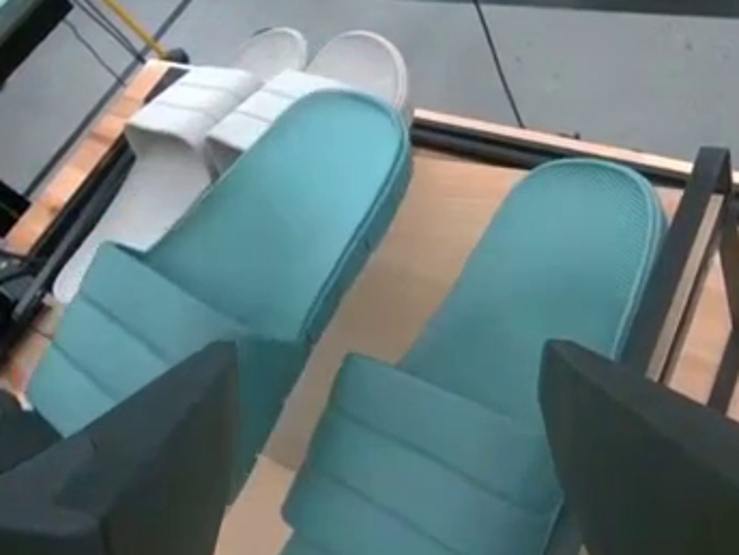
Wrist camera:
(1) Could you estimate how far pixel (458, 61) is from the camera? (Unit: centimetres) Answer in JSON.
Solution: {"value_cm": 201.5}
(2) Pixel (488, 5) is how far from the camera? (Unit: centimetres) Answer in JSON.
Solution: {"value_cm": 207.5}
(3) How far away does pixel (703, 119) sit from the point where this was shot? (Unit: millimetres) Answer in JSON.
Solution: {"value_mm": 1529}
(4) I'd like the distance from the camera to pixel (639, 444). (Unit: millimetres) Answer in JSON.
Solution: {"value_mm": 82}
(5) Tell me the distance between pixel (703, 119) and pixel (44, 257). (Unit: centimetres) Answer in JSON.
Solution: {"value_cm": 135.8}
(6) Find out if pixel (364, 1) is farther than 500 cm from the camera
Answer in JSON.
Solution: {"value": false}
